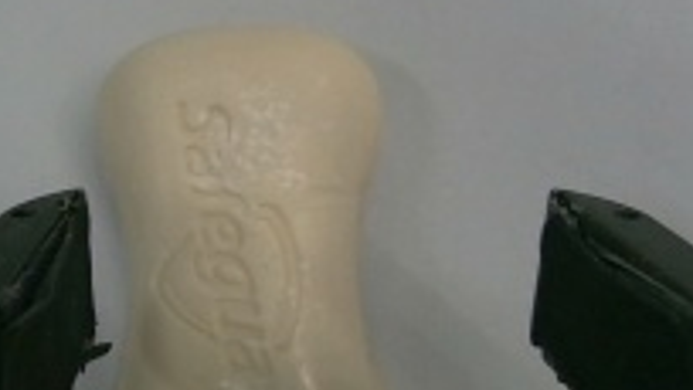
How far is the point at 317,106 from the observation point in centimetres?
12.3

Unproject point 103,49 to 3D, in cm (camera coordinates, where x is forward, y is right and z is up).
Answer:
(15.3, -5.2, 3.1)

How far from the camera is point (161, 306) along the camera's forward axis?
113 mm

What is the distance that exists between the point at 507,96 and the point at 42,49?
9.9 cm

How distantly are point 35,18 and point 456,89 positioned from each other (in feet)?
0.299

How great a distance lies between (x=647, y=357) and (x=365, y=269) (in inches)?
2.90

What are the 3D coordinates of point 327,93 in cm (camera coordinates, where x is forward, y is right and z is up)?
(12.5, -0.3, 1.7)

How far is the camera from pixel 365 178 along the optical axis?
130 mm

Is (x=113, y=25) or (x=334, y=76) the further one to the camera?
(x=113, y=25)

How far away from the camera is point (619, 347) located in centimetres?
8.4

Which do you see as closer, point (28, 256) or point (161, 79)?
point (28, 256)

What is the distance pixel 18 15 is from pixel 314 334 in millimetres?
98

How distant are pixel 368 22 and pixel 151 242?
0.071 metres

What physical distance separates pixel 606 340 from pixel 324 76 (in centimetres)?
6.3

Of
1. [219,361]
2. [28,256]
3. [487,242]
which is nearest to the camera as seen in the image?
[28,256]

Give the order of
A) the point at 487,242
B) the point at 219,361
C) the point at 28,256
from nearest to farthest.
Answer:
the point at 28,256
the point at 219,361
the point at 487,242

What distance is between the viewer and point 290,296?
0.114 meters

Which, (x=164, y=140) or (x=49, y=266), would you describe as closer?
(x=49, y=266)

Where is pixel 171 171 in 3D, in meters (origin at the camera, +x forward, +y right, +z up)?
(0.116, -0.028, 0.004)

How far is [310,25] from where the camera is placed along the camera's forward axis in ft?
0.517

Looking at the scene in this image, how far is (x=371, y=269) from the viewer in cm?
14.8

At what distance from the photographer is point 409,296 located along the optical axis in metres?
0.148

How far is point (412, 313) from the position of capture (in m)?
0.147
